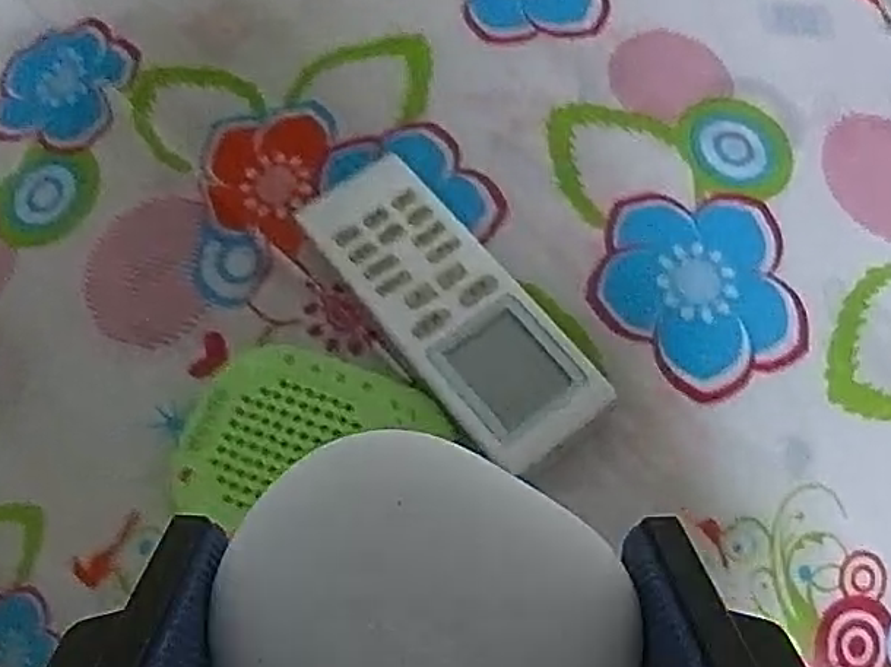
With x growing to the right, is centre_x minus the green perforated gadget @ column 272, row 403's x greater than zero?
yes
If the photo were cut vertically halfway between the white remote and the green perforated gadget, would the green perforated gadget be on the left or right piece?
left
